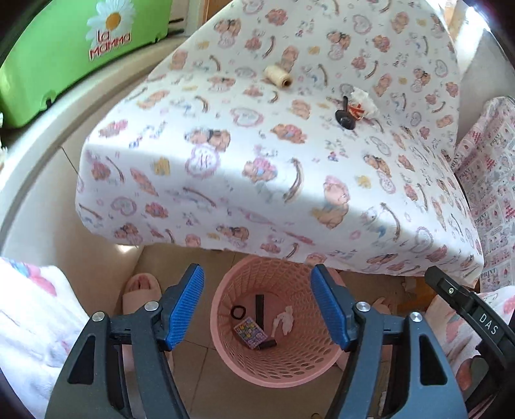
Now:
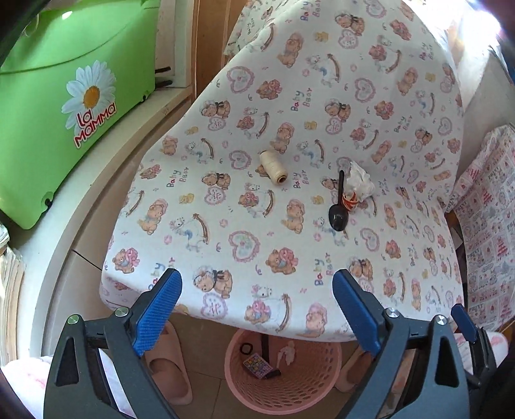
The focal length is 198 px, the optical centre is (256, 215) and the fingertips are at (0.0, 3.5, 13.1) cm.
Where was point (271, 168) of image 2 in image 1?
[276, 74]
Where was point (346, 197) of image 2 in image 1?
[351, 106]
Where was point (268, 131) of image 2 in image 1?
[274, 53]
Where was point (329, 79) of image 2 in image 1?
[329, 13]
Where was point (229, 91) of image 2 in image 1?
[241, 12]
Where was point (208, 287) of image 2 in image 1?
[200, 141]
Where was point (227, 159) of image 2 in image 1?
[233, 72]
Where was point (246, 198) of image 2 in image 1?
[250, 91]
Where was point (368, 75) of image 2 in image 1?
[364, 13]
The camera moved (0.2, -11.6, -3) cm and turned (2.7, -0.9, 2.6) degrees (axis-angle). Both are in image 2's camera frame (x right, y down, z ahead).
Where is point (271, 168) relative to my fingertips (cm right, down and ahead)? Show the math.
Same point in image 1: (276, 74)
Lens distortion: too large to triangulate
Depth by eye ≈ 25.0 cm
Right of the camera = (x - centre x) × depth / focal length = (271 - 256) × 25.0 / 198 = 1.9 cm
Down from the camera = (y - centre y) × depth / focal length = (168 - 215) × 25.0 / 198 = -5.9 cm
From the fingertips = (right, down, depth) - fingertips = (1.9, -5.9, 25.0) - (0.0, 3.5, 13.1) = (1.9, -9.4, 11.9) cm
Between the fingers? no
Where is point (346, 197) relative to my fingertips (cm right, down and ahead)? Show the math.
Same point in image 1: (351, 106)
Lens distortion: too large to triangulate
Depth by eye ≈ 24.8 cm
Right of the camera ≈ 12.2 cm
Down from the camera ≈ -2.4 cm
From the fingertips = (right, down, depth) - fingertips = (12.2, -2.4, 24.8) - (0.0, 3.5, 13.1) = (12.2, -5.9, 11.7) cm
Between the fingers? no
